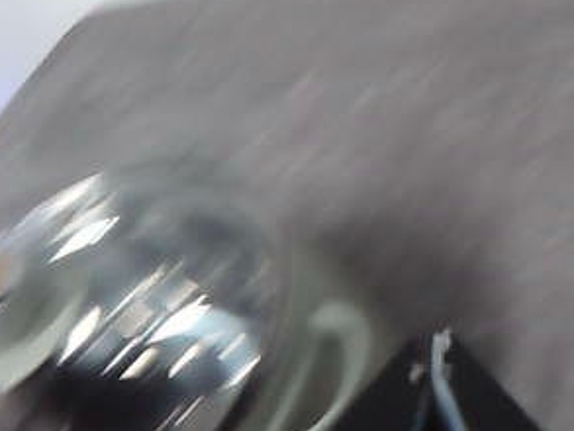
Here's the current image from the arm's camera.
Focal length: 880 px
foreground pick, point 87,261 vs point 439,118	Point 87,261.
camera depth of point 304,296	397 millimetres.
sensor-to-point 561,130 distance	559 millimetres.
